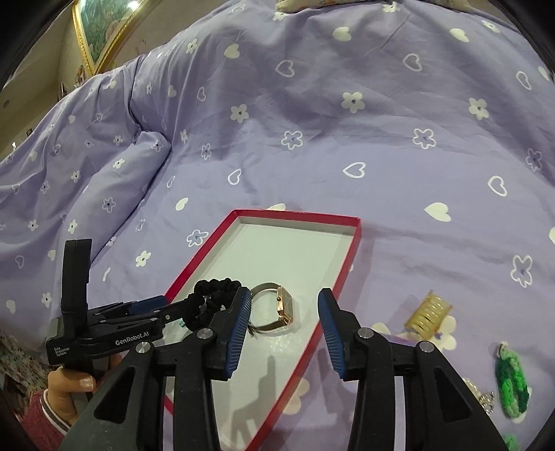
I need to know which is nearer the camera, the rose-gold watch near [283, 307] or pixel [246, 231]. The rose-gold watch near [283, 307].
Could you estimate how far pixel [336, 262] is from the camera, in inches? Approx. 9.4 in.
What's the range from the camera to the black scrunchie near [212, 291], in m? Approx. 0.244 m.
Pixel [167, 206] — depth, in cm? Approx. 46.6 cm.
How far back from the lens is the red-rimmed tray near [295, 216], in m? Approx. 0.288 m.
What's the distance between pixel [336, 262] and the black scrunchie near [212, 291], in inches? Approx. 6.0 in.
